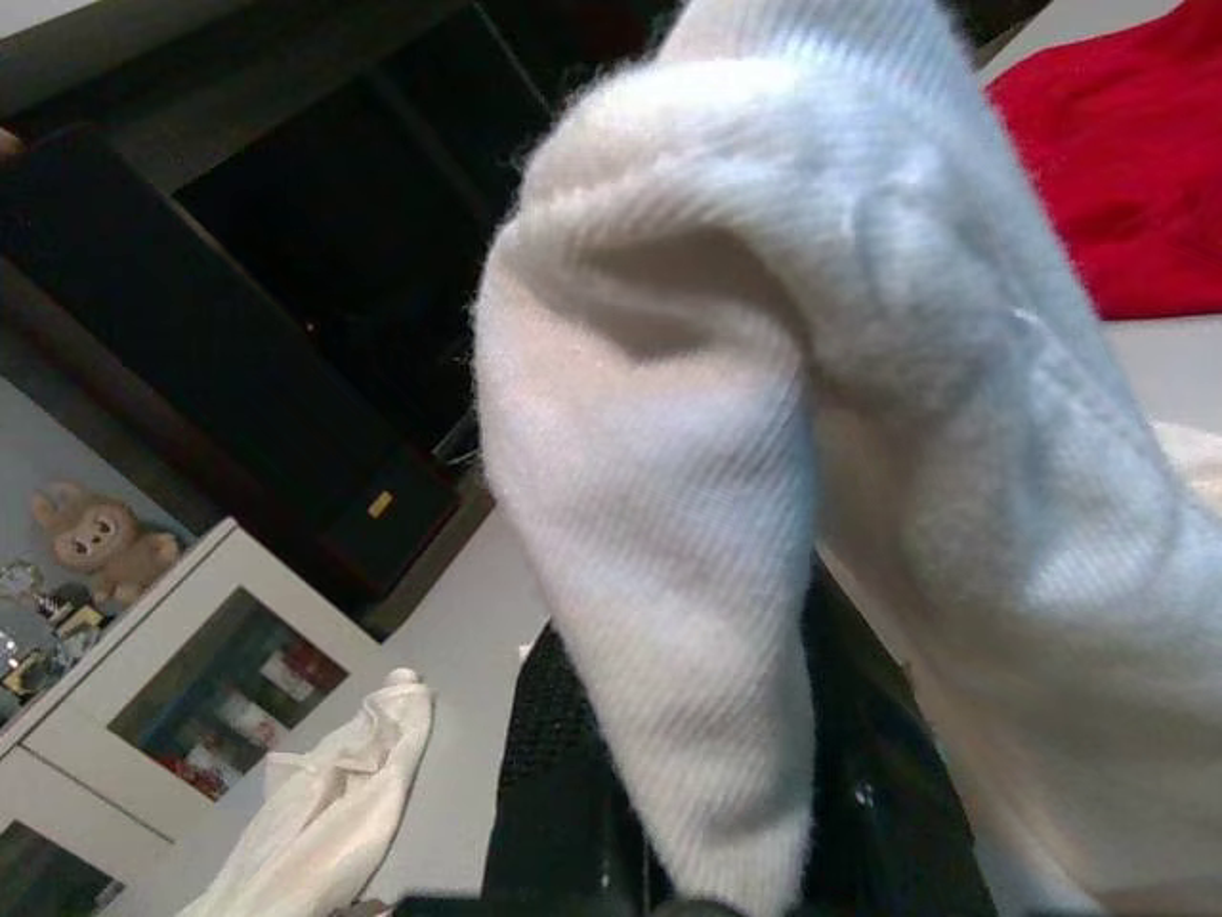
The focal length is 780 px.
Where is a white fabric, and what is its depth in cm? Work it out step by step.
Location: (783, 306)
Opposite edges: (562, 632), (1122, 382)
Apparent span = √((1122 − 562)² + (632 − 382)²) = 613 px
True span ≈ 4.8 cm
Depth = focal length × true span ÷ apparent span = 780 × 4.8 ÷ 613 = 6.1 cm
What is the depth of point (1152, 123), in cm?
45.9
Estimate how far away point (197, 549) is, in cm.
118.0
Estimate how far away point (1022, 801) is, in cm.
8.3
